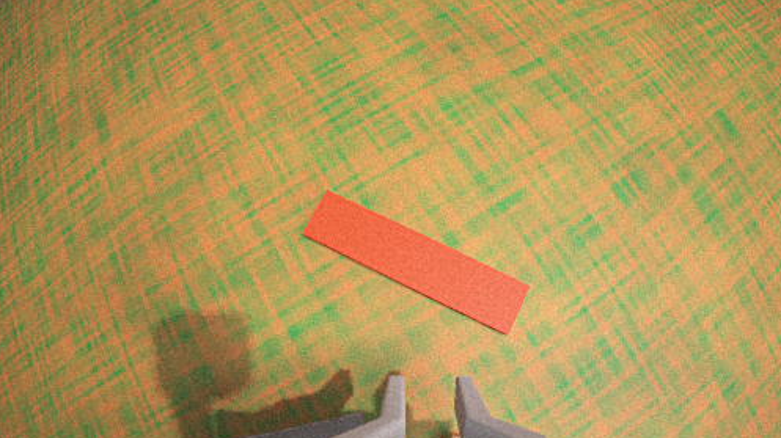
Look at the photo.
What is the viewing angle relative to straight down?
roughly 18°

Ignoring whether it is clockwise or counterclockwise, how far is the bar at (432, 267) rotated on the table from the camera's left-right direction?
roughly 27°

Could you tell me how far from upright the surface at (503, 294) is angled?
roughly 90°

